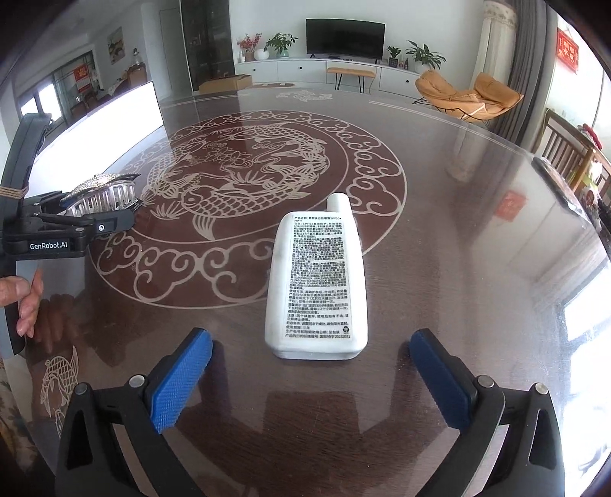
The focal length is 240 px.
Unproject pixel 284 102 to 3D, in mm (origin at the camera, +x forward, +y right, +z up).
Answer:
(354, -45, 290)

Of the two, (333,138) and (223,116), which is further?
(223,116)

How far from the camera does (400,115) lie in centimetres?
32.7

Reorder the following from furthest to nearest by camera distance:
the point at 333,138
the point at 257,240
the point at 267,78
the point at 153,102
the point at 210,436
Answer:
the point at 267,78 → the point at 153,102 → the point at 333,138 → the point at 257,240 → the point at 210,436

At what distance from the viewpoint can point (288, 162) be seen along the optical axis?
0.710ft

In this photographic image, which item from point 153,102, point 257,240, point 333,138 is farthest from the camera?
point 153,102

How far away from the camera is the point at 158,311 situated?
12.3 cm

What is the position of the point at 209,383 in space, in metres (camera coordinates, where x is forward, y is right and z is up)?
(0.101, -0.051, -0.062)

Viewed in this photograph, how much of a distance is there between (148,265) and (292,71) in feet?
9.85

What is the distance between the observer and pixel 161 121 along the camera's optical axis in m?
0.33

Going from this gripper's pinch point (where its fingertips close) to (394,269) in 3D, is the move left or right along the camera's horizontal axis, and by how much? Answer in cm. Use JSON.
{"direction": "right", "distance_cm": 5.2}

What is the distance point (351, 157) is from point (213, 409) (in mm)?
241

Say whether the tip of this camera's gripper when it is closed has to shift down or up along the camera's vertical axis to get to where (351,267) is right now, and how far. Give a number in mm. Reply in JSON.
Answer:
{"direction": "up", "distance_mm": 34}

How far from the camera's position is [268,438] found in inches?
3.41

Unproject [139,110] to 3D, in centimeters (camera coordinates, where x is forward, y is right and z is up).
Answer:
(26.9, -30.5, 27.3)

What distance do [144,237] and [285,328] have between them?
149 millimetres

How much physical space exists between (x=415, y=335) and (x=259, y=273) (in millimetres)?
95

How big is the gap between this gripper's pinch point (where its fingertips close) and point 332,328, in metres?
0.03

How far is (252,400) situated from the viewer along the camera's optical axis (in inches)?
3.85

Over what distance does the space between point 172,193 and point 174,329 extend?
0.465ft

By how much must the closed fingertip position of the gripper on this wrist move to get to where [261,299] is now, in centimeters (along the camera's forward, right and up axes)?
(0.1, -2.8, 1.5)

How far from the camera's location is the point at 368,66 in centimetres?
183.4

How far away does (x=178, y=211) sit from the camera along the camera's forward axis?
17.7cm

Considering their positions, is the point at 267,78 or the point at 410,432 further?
the point at 267,78

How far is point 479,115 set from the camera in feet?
3.76

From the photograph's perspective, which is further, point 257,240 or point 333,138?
point 333,138

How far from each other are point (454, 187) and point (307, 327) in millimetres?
209
